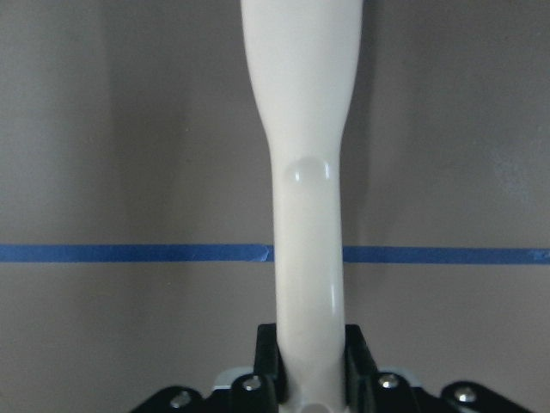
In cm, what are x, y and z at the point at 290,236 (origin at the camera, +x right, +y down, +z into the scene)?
(0.4, 0.9, 12.3)

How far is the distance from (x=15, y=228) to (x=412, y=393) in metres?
0.198

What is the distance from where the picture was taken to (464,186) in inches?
8.20

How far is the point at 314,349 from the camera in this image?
0.415 feet

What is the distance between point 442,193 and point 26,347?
24.5 centimetres

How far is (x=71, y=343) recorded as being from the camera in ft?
0.741

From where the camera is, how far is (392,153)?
200 millimetres

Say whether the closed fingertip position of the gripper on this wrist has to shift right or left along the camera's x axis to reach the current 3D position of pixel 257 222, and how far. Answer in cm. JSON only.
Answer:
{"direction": "left", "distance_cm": 2.3}

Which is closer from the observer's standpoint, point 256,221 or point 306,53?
point 306,53

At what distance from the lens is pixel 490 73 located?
0.190 m

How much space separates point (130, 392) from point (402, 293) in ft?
0.564

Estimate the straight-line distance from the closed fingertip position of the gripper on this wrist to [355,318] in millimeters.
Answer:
78

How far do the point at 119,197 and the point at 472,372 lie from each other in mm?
234

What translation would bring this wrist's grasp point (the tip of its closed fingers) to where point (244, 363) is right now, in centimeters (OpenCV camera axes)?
(-3.2, 3.5, 7.7)

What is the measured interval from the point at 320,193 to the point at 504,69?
13.1cm

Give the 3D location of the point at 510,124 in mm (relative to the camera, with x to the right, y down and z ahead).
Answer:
(117, -42, 199)

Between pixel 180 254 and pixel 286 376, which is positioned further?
pixel 180 254

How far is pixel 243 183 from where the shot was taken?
201mm

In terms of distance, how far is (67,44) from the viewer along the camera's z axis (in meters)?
0.175

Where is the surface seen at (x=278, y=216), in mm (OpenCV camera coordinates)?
(0, 3, 125)

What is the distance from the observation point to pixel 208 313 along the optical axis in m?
0.225

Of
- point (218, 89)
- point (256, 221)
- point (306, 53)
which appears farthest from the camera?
point (256, 221)

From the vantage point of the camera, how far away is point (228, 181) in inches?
7.87

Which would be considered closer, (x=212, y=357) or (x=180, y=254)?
(x=180, y=254)

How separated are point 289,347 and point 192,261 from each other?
3.97 inches

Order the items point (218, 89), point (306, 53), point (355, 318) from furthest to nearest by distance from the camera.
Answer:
point (355, 318), point (218, 89), point (306, 53)

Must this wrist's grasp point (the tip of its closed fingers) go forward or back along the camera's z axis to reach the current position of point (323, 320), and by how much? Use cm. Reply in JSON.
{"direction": "back", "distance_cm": 3.5}
